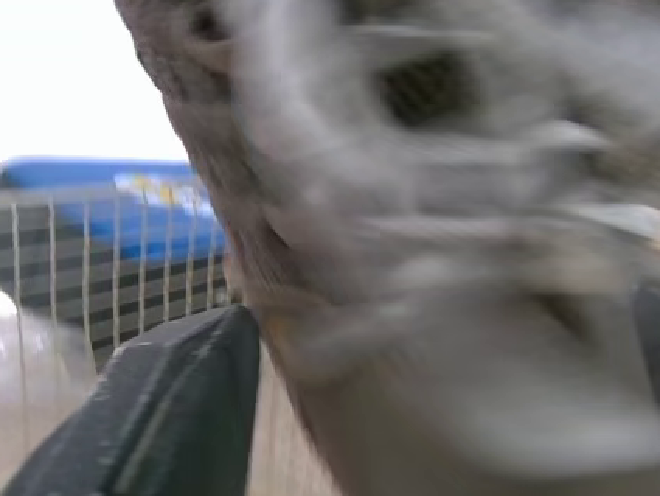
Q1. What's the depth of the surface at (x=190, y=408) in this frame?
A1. Around 7.0 cm

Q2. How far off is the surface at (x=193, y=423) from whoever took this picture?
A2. Around 7.0 cm

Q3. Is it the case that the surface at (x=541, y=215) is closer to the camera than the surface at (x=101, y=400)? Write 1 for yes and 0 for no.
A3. 0

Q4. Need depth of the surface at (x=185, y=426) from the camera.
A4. Around 6.8 cm

